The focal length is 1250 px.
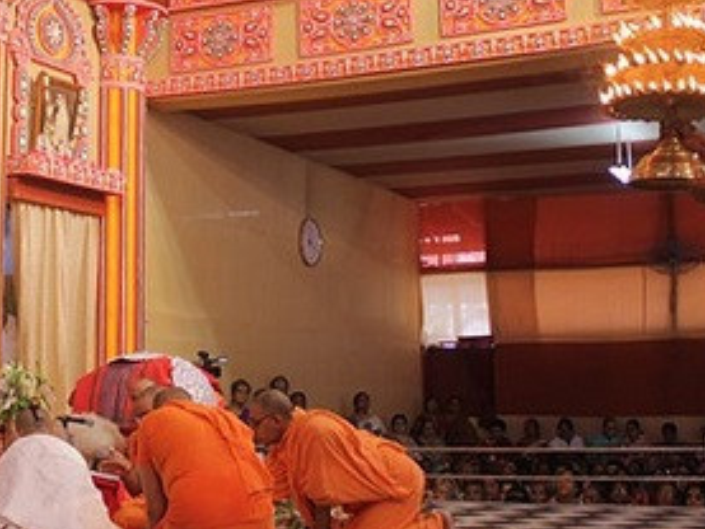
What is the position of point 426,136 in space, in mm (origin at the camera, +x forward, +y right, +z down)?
(12647, 728, -1287)

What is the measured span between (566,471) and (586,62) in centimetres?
397

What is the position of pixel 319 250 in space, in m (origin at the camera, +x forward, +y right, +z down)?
(13.59, -0.36, -0.15)

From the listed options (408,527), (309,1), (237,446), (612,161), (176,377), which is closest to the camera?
(237,446)

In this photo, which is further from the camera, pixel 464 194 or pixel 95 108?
pixel 464 194

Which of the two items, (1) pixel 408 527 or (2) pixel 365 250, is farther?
(2) pixel 365 250

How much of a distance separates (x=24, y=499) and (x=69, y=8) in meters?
5.35

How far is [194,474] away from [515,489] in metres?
7.04

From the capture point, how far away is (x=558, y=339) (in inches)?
589

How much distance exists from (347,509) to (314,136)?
6.59 m

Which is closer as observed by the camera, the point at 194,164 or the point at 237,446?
the point at 237,446

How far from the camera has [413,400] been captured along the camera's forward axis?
1580 cm

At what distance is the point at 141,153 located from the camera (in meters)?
10.4

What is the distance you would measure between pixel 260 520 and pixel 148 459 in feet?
1.83

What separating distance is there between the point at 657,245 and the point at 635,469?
315 cm

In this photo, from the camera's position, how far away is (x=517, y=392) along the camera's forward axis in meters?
15.0

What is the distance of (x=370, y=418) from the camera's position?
12.8 m

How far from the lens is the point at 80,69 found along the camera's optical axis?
993 cm

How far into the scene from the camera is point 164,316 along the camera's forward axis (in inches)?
431

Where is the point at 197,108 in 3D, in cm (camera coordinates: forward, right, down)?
(1106, -138, -140)

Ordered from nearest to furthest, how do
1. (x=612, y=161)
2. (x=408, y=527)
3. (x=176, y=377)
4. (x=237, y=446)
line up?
(x=237, y=446) < (x=408, y=527) < (x=176, y=377) < (x=612, y=161)

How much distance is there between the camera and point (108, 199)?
10.1m

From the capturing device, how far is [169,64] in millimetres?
10857
